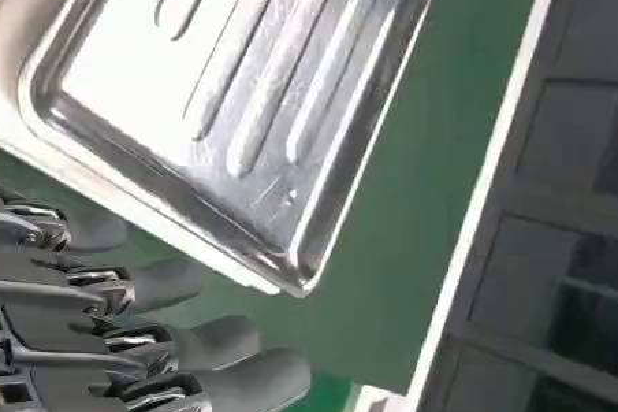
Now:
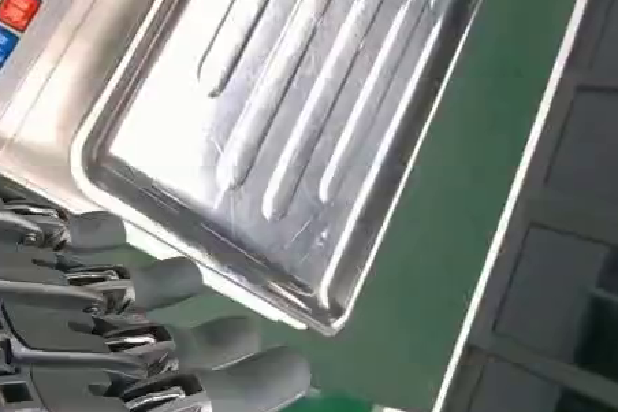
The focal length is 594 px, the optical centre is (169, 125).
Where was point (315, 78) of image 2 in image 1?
[280, 28]
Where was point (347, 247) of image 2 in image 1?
[317, 208]
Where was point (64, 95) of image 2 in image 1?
[11, 26]
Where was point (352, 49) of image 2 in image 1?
[318, 0]
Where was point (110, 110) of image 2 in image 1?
[60, 43]
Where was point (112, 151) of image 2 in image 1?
[64, 88]
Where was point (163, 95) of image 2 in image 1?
[118, 34]
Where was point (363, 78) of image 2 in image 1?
[329, 33]
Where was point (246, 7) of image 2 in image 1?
out of view
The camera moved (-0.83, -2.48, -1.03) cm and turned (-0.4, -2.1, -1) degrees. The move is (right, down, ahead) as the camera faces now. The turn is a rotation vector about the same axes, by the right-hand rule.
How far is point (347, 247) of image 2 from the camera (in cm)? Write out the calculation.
Same point in image 1: (317, 208)
Lens distortion: small
Without the rotation = (317, 208) rotated by (0.4, 2.1, 1) degrees = (339, 207)
Parallax in y = 207 − 247 = -40 px
Pixels from centre = 207 − 125 = 82 px
Depth = (focal length × move down − pixels from centre × move ahead) ÷ parallax = (594 × (-2.48) − 82 × (-1.03)) ÷ (-40) = (-1473.12 − (-84.46)) ÷ (-40) = -1388.66 ÷ (-40) = 34.7 cm
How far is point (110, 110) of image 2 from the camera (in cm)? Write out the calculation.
Same point in image 1: (60, 43)
Lens distortion: small
Without the rotation = (60, 43) rotated by (0.4, 2.1, 1) degrees = (84, 38)
Parallax in y = 38 − 110 = -72 px
Pixels from centre = 38 − 125 = -87 px
Depth = (focal length × move down − pixels from centre × move ahead) ÷ parallax = (594 × (-2.48) − (-87) × (-1.03)) ÷ (-72) = (-1473.12 − 89.61) ÷ (-72) = -1562.73 ÷ (-72) = 21.7 cm
